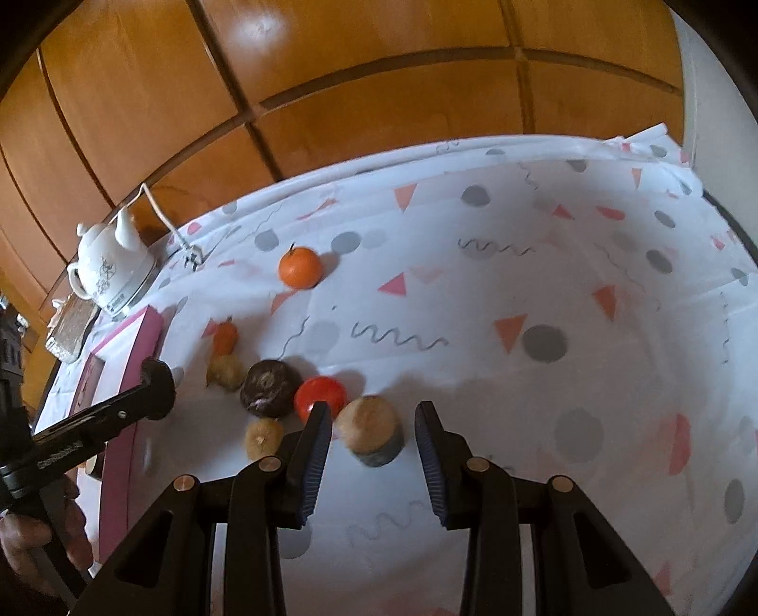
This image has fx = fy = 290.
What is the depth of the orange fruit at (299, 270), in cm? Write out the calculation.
Actual size ~ 3.6 cm
Edge pixels: (287, 284), (315, 252)
Size in the image = sqrt((315 - 287)**2 + (284 - 252)**2) = 43 px
Distance = focal length * actual size / size in the image = 290 * 3.6 / 43 = 24.3 cm
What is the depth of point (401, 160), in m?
0.357
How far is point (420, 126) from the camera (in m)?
0.328
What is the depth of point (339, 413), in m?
0.151
